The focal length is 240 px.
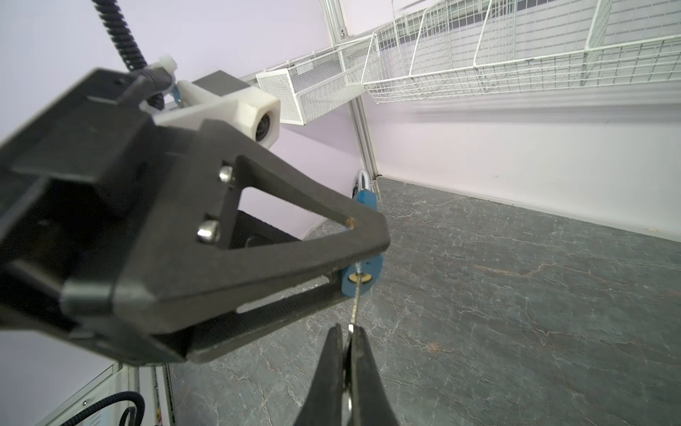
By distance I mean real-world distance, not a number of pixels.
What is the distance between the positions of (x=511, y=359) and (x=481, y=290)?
105 mm

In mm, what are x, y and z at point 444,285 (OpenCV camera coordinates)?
(181, 136, 431)

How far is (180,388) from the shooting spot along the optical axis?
0.426 meters

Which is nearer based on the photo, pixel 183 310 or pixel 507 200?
pixel 183 310

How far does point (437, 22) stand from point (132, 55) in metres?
0.526

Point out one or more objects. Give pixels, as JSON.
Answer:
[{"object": "key", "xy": [355, 298]}]

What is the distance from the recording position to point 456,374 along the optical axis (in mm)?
323

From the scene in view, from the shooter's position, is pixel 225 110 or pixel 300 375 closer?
pixel 225 110

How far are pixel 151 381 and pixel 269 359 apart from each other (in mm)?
247

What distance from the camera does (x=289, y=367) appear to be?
1.307 ft

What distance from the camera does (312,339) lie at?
426 mm

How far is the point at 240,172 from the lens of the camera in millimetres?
90

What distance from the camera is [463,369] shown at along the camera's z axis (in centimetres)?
32.5

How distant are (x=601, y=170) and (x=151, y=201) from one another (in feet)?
2.070

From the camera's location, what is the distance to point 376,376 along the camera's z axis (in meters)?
0.062

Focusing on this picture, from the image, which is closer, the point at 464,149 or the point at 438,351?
the point at 438,351

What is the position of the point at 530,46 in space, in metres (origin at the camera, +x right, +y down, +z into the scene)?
(0.316, -0.252, 0.405)

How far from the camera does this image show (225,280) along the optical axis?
0.204ft
